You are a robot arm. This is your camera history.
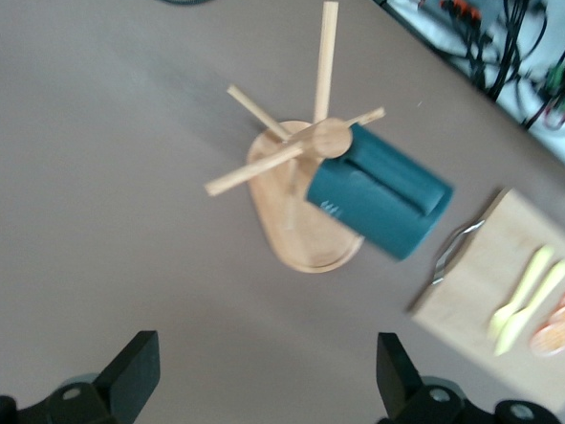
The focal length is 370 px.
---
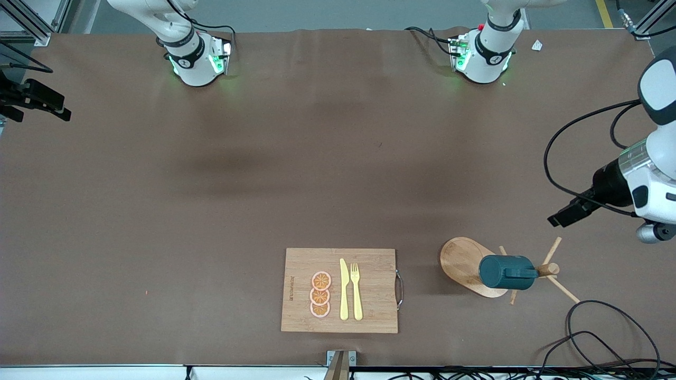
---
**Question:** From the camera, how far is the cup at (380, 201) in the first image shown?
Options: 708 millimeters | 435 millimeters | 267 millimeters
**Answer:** 267 millimeters

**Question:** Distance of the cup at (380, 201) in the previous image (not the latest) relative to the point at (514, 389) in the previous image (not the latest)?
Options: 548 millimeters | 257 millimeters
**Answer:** 548 millimeters

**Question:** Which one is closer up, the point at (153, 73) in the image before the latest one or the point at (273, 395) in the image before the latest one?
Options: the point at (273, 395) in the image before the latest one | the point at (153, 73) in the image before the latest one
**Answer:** the point at (153, 73) in the image before the latest one

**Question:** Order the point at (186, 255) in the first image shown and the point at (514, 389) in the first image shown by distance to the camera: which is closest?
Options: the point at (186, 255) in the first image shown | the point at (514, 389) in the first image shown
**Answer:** the point at (186, 255) in the first image shown

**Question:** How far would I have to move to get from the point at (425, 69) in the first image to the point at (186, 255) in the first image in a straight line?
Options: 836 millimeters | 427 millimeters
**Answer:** 427 millimeters

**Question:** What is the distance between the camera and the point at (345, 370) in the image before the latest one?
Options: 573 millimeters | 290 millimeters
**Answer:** 573 millimeters

